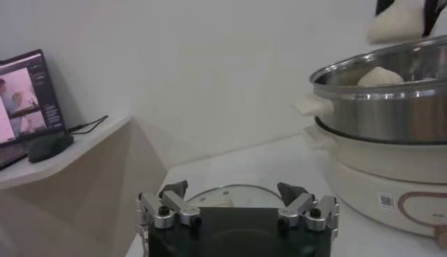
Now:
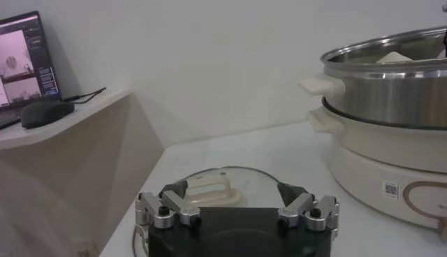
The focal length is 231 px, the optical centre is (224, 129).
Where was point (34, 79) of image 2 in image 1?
[39, 112]
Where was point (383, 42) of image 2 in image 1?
[366, 57]
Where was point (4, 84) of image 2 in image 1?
[10, 119]
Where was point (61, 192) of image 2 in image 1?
[67, 220]
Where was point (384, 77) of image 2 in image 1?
[369, 98]
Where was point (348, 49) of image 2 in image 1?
[335, 67]
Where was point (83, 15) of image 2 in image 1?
[83, 49]
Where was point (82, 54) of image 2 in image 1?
[83, 85]
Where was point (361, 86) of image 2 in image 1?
[348, 106]
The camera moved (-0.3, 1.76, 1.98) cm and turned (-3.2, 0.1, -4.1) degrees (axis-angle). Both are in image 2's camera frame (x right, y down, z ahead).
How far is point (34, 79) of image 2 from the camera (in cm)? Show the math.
Match in image 1: (39, 112)
Lens distortion: small
Corrected for the turn = (39, 112) rotated by (3.2, -0.1, 4.1) degrees = (39, 86)
Shift in y = 86 - 79 = 7 px, too small to triangulate
Estimated depth ≈ 65.0 cm
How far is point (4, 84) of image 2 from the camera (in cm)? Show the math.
Match in image 1: (10, 119)
Lens distortion: small
Corrected for the turn = (10, 119) rotated by (3.2, -0.1, 4.1) degrees = (10, 91)
Shift in y = 91 - 84 = 7 px, too small to triangulate
Estimated depth ≈ 66.6 cm
